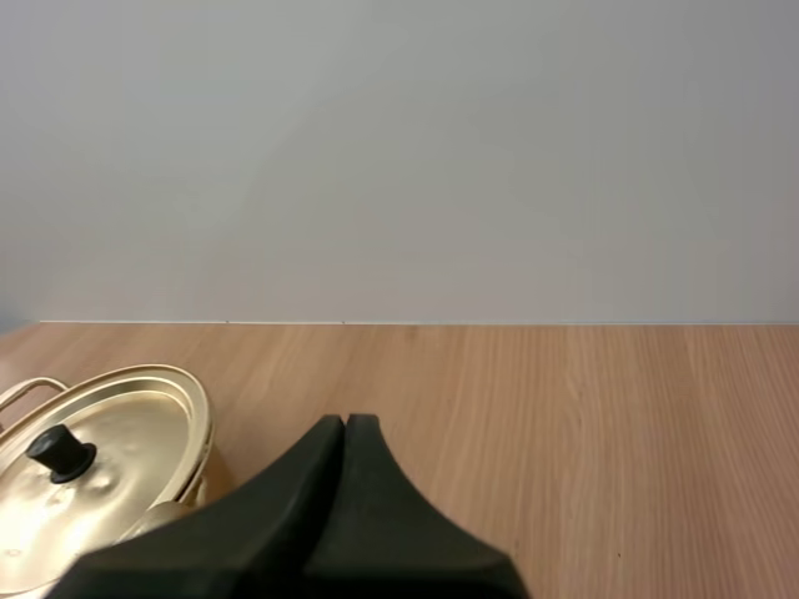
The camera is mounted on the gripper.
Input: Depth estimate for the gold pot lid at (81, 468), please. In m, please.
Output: 0.282 meters
